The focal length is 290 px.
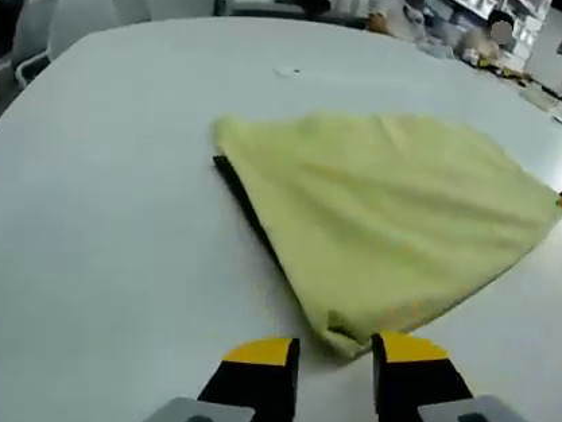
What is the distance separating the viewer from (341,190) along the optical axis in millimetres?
202

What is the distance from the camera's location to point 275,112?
0.287 m

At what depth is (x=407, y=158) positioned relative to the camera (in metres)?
0.246

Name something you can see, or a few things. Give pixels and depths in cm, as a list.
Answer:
- yellow garment [387,216]: 18.8 cm

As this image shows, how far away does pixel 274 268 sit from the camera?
156mm

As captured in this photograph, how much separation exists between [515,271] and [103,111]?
0.429 meters

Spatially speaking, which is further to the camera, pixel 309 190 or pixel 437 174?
pixel 437 174

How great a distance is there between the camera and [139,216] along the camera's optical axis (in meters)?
0.171

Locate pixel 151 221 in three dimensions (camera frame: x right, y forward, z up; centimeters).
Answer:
(-8.3, 16.9, -0.7)

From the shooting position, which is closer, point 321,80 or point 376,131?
point 376,131

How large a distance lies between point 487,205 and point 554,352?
149 millimetres

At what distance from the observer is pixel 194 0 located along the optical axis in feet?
6.058

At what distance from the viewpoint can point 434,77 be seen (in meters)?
0.562

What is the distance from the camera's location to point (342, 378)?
4.52 inches

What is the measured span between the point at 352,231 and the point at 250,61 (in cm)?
35.8

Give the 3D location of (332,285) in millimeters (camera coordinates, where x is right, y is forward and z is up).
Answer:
(26, 145, -39)

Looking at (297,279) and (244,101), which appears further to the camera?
(244,101)

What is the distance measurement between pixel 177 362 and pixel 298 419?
0.060 metres
